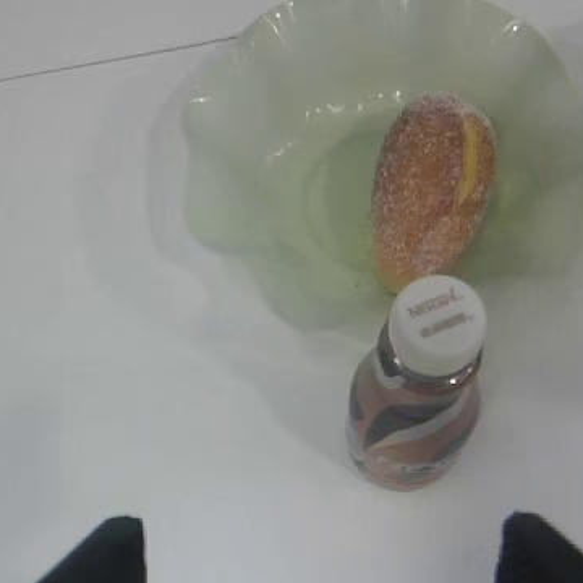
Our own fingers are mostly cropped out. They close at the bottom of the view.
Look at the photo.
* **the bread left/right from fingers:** 5.8 cm to the right
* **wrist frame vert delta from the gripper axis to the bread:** 1.7 cm up
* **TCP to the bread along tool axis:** 30.1 cm
